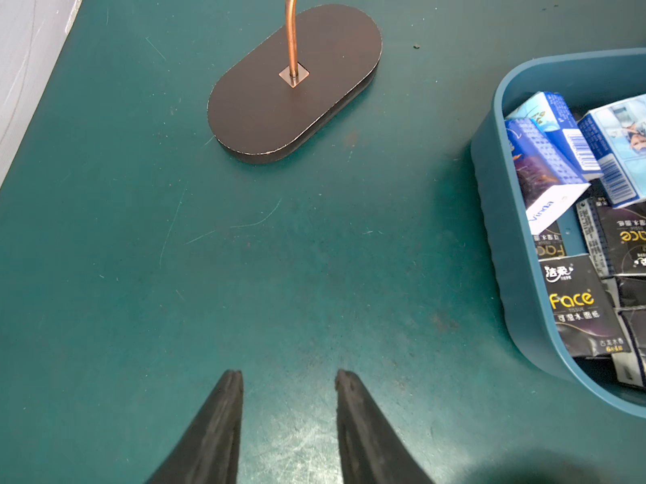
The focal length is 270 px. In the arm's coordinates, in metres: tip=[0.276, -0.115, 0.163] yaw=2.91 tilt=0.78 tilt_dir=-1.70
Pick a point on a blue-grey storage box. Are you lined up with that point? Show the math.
Blue-grey storage box: pixel (594, 78)
Spot straight below the gripper: (306, 351)
Gap right in the picture ≈ 0.243 m
Gap up in the picture ≈ 0.202 m
Picture right, in the arm's axes = (cos(yaw), sin(yaw)) = (cos(2.91), sin(2.91)) = (-0.973, 0.230)
Picture up, in the arm's axes = (-sin(yaw), cos(yaw)) = (-0.230, -0.973)
Move = gap right × picture right + gap up × picture up = 0.243 × (-0.973, 0.230) + 0.202 × (-0.230, -0.973) = (-0.283, -0.141) m
New position = tip + move = (0.276, -0.115) + (-0.283, -0.141) = (-0.007, -0.256) m
Distance to move = √((-0.283)² + (-0.141)²) = 0.316 m
Lined up (within 0.02 m)? 0.316 ≥ 0.02, so no
